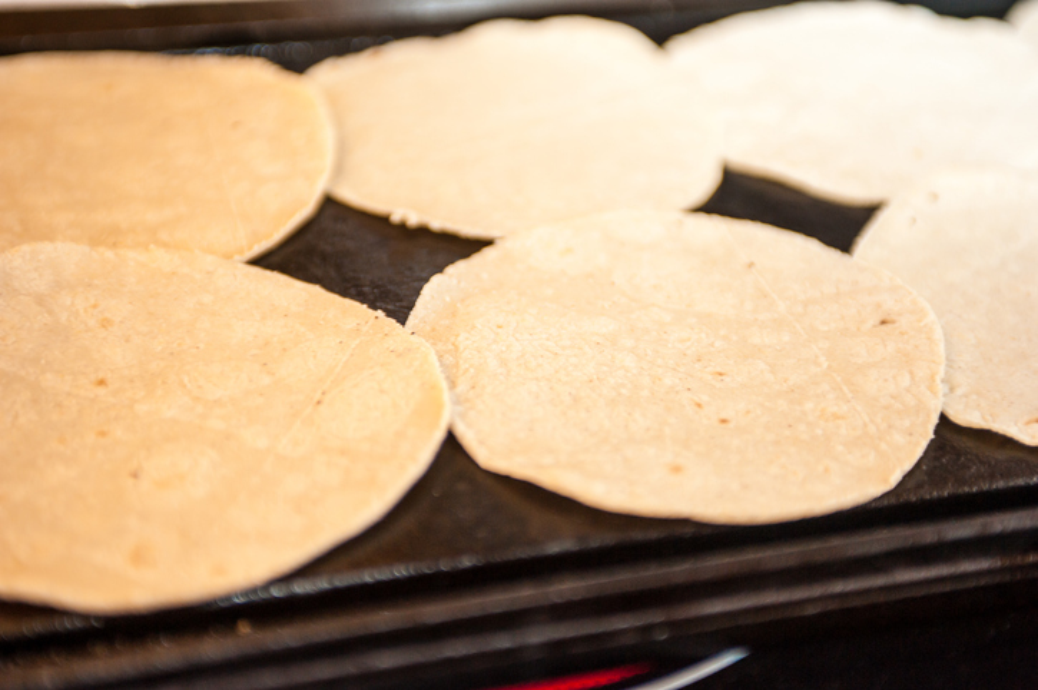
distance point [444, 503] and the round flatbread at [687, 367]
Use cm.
8
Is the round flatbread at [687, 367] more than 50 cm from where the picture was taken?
No.
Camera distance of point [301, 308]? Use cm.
30
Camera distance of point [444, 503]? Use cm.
27
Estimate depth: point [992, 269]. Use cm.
33
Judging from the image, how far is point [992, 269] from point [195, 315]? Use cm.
25
